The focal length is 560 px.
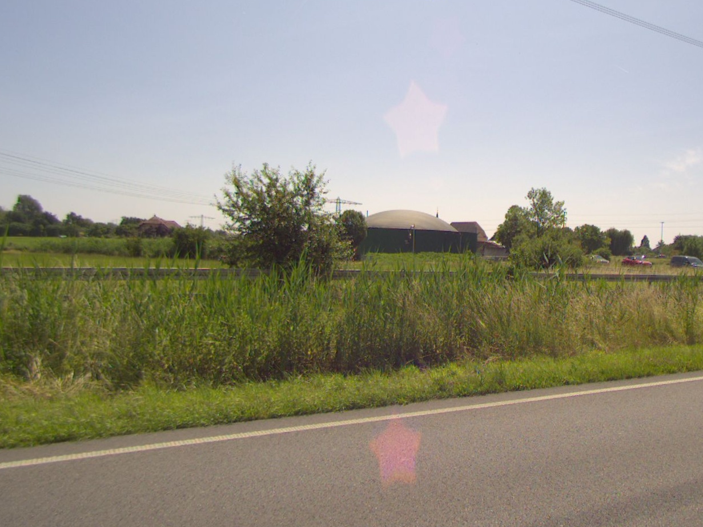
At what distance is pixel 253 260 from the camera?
647 inches

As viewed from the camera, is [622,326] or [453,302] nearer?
[453,302]

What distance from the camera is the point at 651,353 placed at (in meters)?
8.82

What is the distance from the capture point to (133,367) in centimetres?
743

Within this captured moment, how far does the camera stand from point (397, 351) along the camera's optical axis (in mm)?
8647

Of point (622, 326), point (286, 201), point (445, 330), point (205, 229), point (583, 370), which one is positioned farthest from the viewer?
point (205, 229)

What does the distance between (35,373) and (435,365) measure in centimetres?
515

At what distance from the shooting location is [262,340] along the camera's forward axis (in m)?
7.92

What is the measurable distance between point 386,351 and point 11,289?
4.97 meters

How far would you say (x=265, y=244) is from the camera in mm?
16417

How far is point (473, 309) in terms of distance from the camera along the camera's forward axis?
10.2m

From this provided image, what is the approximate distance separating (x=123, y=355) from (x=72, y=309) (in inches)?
53.8

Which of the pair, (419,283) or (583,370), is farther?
(419,283)

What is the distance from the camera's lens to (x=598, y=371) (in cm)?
762

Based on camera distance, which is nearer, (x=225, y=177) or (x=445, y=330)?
(x=445, y=330)

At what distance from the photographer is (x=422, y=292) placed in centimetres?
927

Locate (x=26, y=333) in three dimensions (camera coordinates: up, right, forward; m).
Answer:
(-0.88, -4.13, 7.89)

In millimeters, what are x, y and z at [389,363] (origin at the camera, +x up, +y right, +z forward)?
(-1443, 581, 8417)

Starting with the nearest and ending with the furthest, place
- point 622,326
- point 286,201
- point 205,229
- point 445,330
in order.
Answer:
point 445,330, point 622,326, point 286,201, point 205,229

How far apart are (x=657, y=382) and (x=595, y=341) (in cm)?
314

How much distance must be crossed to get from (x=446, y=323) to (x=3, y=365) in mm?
5928

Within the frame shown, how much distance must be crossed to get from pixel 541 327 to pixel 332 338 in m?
4.05

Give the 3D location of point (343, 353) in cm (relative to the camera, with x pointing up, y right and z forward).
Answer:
(-123, -10, 808)
